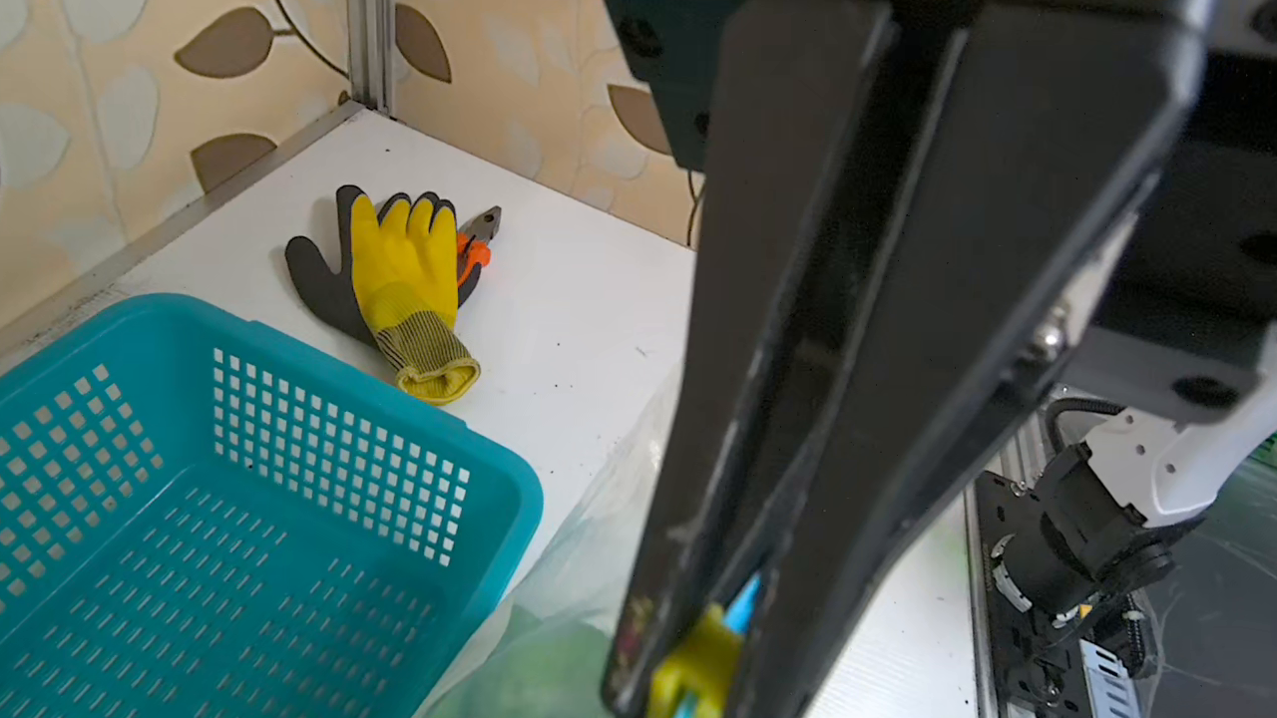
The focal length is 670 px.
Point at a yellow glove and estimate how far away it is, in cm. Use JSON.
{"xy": [402, 237], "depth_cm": 57.2}
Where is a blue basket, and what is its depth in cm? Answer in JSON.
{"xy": [77, 661], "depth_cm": 34.5}
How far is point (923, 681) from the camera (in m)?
0.470
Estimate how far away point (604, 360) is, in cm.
58.5
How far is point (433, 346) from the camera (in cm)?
50.5
